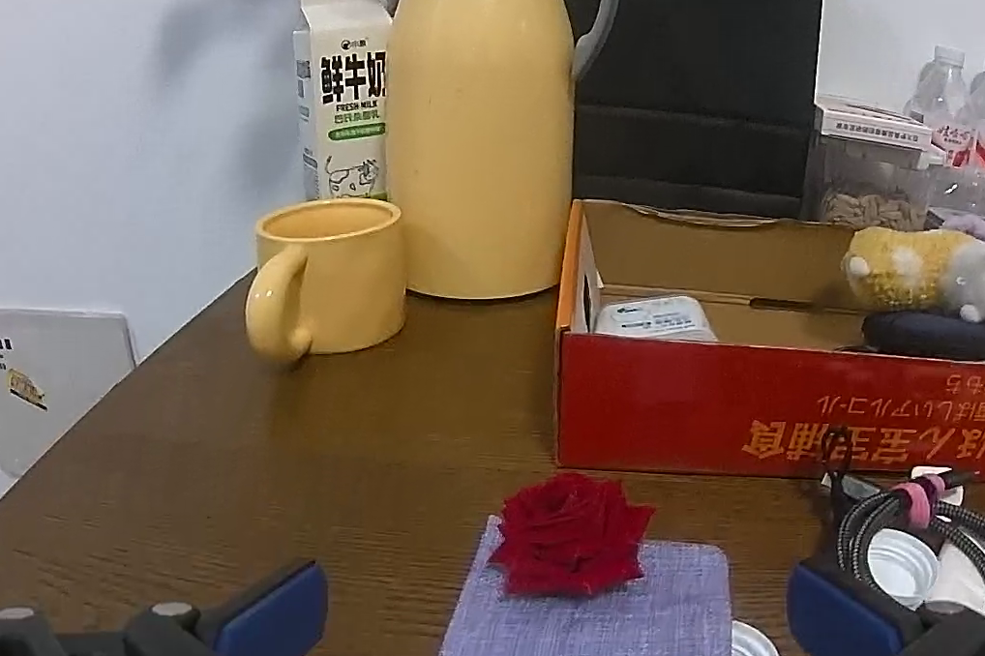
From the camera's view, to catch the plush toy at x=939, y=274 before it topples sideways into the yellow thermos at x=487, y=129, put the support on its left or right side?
left
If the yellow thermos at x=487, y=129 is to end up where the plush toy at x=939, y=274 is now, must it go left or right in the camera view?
right
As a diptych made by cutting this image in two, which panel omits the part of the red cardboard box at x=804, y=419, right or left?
left
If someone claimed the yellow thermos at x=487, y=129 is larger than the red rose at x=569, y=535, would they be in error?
no
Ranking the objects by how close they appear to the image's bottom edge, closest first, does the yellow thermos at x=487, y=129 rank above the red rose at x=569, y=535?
no
